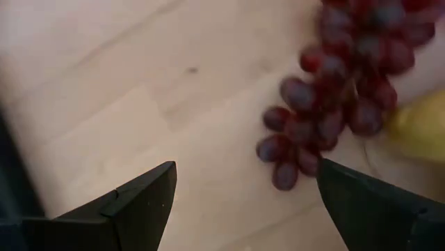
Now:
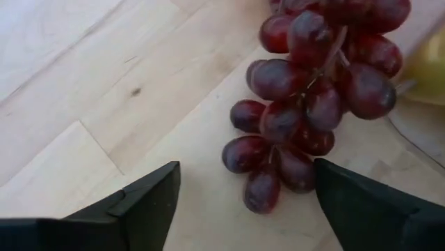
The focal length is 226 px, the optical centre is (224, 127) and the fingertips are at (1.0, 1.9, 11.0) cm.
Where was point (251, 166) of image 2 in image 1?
[277, 158]
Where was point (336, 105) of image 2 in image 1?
[340, 123]
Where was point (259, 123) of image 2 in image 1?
[285, 125]
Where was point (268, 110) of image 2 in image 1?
[292, 117]
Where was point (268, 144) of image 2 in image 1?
[290, 142]
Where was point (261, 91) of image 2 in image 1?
[290, 103]
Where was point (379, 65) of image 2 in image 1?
[379, 101]
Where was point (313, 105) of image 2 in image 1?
[325, 120]
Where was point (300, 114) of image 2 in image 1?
[313, 124]
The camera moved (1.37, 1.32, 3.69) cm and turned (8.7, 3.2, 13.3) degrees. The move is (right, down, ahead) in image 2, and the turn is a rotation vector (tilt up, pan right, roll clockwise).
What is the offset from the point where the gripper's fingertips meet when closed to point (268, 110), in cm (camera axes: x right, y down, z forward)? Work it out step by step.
Same point in image 1: (292, 117)
Lens distortion: small
Without the rotation = (292, 117) rotated by (-8.7, -3.2, -13.3) degrees = (278, 137)
Parallax in y = 137 - 110 = 27 px
Pixels from centre = 137 - 127 = 10 px
Depth = (focal length · move down - pixels from centre · move ahead) / parallax = (226 · 1.32 - 10 · 3.69) / 27 = (298.32 - 36.9) / 27 = 261.42 / 27 = 9.7 cm
Right of the camera = (x - centre x) · depth / focal length = (268 - 224) · 9.7 / 226 = 1.9 cm
Down from the camera = (y - centre y) · depth / focal length = (110 - 127) · 9.7 / 226 = -0.7 cm
Offset = (right, down, depth) - fingertips = (1.9, -0.7, 9.7) - (1.0, 1.9, 11.0) = (0.9, -2.6, -1.3) cm
Between the fingers? no
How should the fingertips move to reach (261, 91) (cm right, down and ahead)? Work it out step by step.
Same point in image 1: (290, 103)
Lens distortion: small
Without the rotation = (290, 103) rotated by (-8.7, -3.2, -13.3) degrees = (273, 124)
Parallax in y = 124 - 91 = 33 px
Pixels from centre = 124 - 127 = -3 px
Depth = (focal length · move down - pixels from centre · move ahead) / parallax = (226 · 1.32 - (-3) · 3.69) / 33 = (298.32 - (-11.07)) / 33 = 309.39 / 33 = 9.4 cm
Right of the camera = (x - centre x) · depth / focal length = (261 - 224) · 9.4 / 226 = 1.5 cm
Down from the camera = (y - centre y) · depth / focal length = (91 - 127) · 9.4 / 226 = -1.5 cm
Offset = (right, down, depth) - fingertips = (1.5, -1.5, 9.4) - (1.0, 1.9, 11.0) = (0.5, -3.4, -1.6) cm
Between the fingers? no
